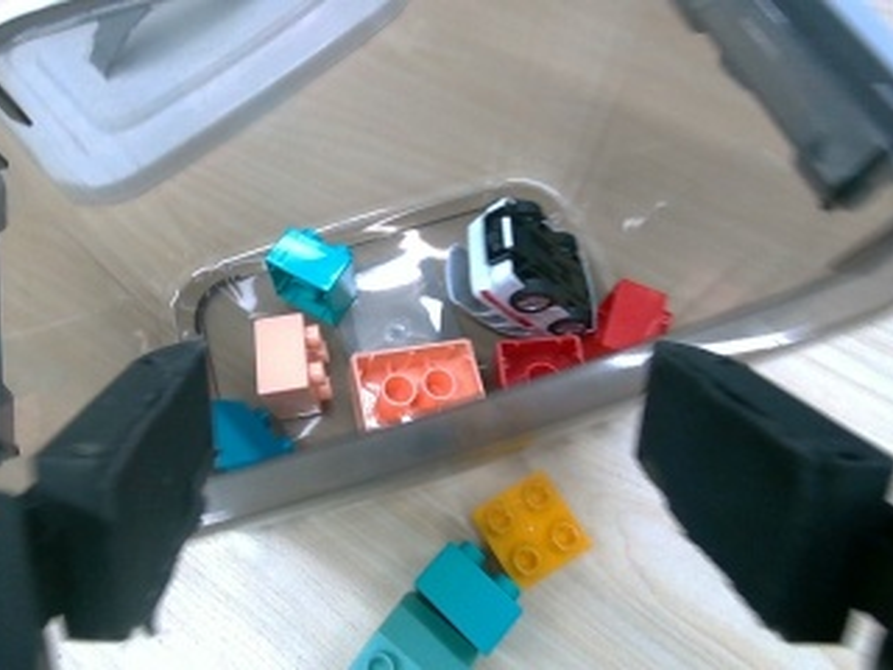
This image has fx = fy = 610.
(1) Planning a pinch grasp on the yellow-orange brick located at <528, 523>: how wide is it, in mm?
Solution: Something like 31 millimeters.
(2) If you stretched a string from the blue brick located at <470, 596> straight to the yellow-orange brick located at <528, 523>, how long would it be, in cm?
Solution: It's about 3.5 centimeters.
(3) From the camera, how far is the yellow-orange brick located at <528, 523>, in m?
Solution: Depth: 0.216 meters.
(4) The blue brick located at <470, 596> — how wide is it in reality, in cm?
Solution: Maybe 1.9 centimeters.
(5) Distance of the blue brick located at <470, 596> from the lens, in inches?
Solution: The depth is 7.8 inches.
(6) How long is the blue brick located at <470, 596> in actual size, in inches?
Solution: Best guess, 1.2 inches.
